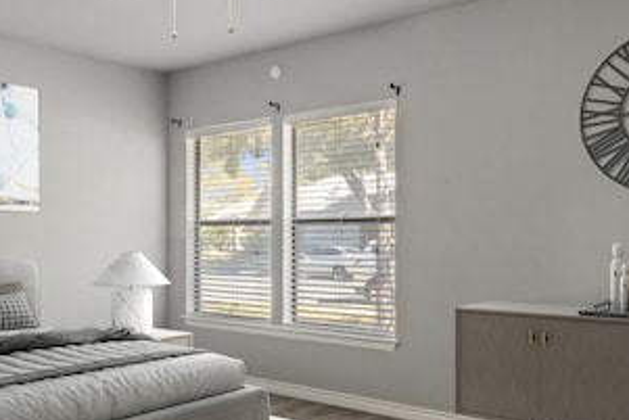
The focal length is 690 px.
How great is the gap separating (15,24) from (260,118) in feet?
6.35

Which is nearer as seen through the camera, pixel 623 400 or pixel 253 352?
pixel 623 400

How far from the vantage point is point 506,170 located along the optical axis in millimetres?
4388

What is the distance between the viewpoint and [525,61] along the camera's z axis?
433cm

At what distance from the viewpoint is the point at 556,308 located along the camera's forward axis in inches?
154

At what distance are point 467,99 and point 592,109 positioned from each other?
0.78m

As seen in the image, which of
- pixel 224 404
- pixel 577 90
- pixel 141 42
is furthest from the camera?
pixel 141 42

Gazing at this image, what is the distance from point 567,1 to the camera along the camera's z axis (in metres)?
4.20

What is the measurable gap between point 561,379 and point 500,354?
0.33 metres

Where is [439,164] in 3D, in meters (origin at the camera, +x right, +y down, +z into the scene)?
(0.82, -0.30, 4.66)

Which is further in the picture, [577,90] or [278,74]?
[278,74]

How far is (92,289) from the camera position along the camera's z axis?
5.56m

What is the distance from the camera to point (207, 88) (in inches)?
234

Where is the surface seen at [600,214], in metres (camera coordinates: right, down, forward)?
(1.61, 0.03, 4.04)

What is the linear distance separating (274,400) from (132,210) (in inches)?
81.3

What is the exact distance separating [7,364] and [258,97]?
3219mm

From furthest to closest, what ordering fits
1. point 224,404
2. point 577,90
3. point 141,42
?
point 141,42, point 577,90, point 224,404

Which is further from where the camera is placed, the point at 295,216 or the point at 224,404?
the point at 295,216

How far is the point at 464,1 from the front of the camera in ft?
14.9

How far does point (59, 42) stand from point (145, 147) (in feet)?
3.93

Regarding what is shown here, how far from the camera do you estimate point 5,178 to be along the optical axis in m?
4.96

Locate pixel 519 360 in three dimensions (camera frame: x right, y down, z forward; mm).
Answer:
(1063, 795, 3671)

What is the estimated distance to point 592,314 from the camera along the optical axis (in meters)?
3.52
